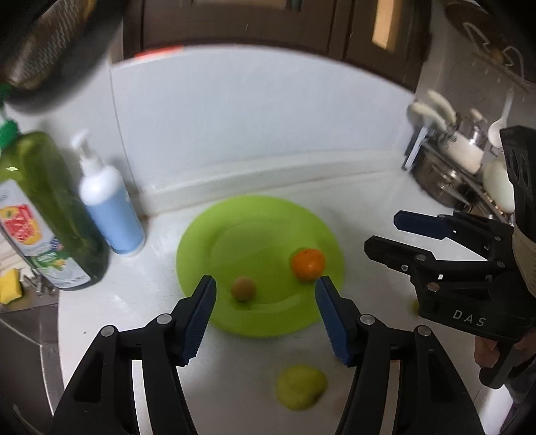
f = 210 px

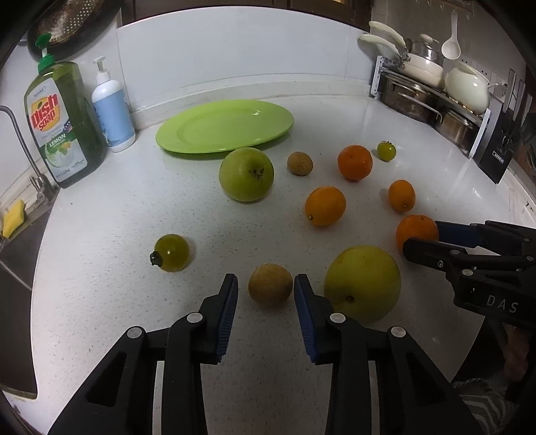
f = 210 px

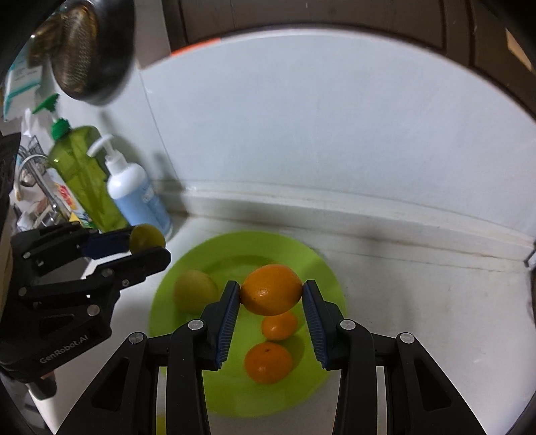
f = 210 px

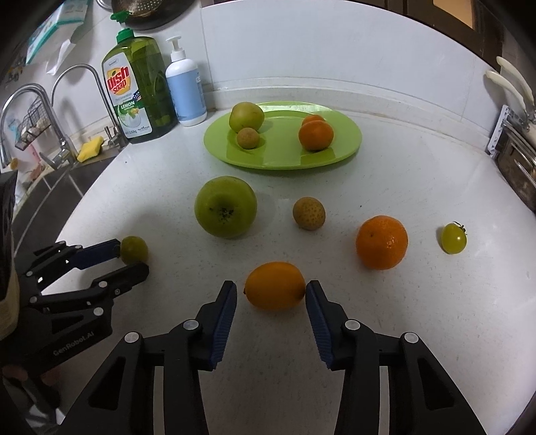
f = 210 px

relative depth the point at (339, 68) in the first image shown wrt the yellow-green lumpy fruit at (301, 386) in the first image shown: 12.6 cm
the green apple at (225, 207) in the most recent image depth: 14.7 cm
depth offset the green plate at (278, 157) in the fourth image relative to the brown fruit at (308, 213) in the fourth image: 7.0 cm
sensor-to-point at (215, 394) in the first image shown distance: 15.7 cm
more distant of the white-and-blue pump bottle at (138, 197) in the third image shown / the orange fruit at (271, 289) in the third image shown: The white-and-blue pump bottle
